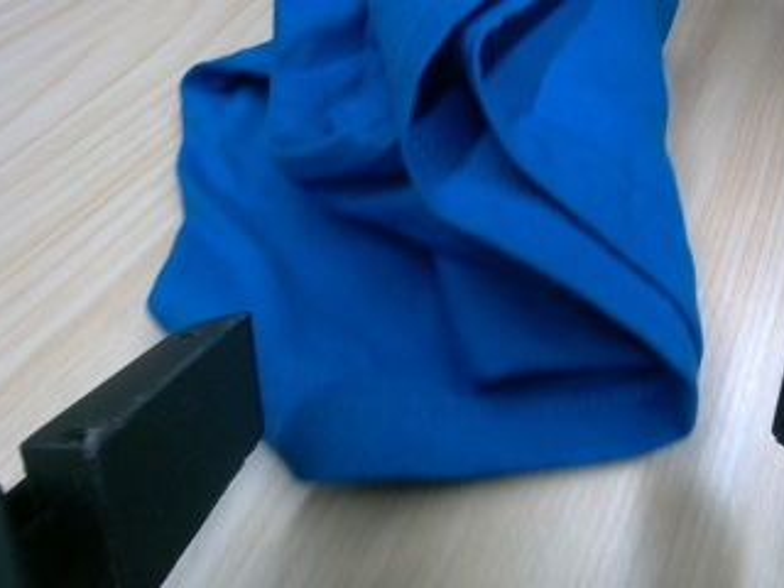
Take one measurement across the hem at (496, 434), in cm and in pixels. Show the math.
True size: about 8.4 cm
Opposite edges: (276, 450), (694, 420)
Apparent size = sqrt((694 - 276)^2 + (450 - 420)^2) = 419 px
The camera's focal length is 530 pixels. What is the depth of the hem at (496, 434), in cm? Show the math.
Depth = focal length * true size / apparent size = 530 * 8.4 / 419 = 10.6 cm
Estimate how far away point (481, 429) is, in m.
0.107
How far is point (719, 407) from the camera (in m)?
0.119
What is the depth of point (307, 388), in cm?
9.7
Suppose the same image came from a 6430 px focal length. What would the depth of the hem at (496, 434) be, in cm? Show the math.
Depth = focal length * true size / apparent size = 6430 * 8.4 / 419 = 128.9 cm
